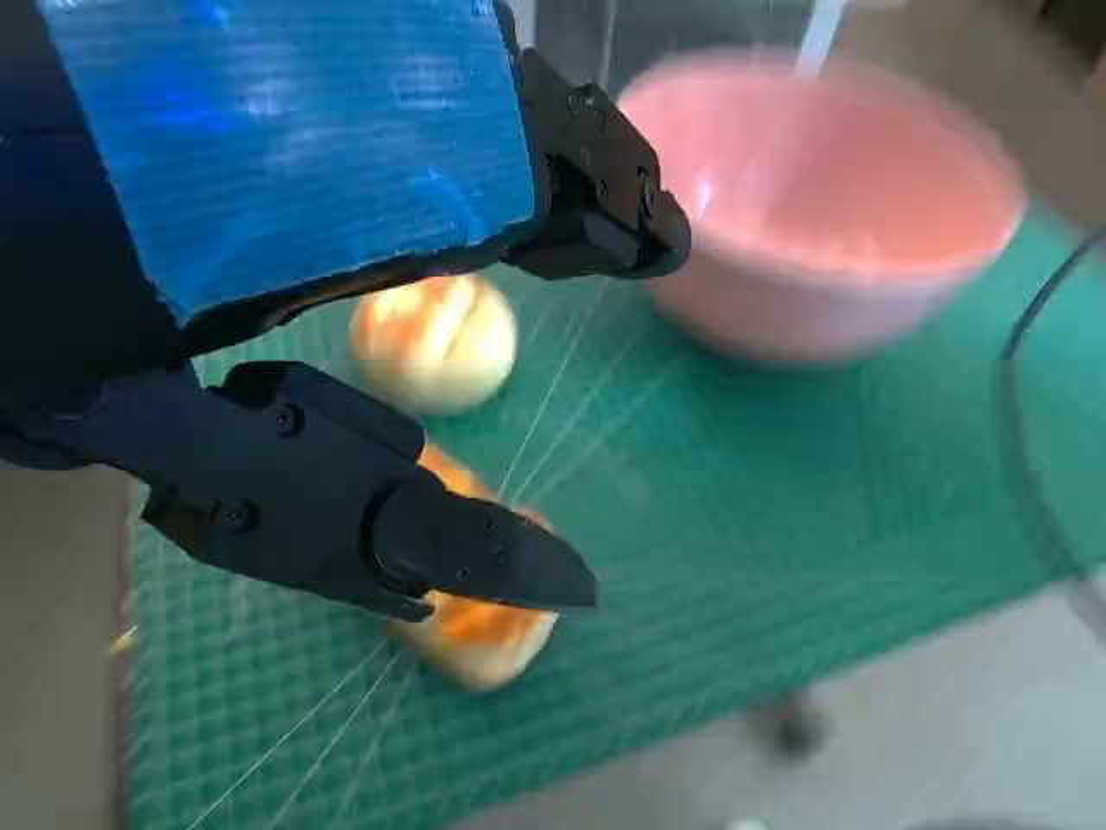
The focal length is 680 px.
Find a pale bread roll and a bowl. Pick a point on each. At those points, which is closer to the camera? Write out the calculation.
Pale bread roll: at (436, 341), depth ~ 30.2 cm
Bowl: at (847, 199), depth ~ 39.7 cm
Comparison: 30.2 < 39.7
Closer: pale bread roll
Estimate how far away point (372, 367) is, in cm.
31.1
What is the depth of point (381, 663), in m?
0.256
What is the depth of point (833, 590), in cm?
28.9
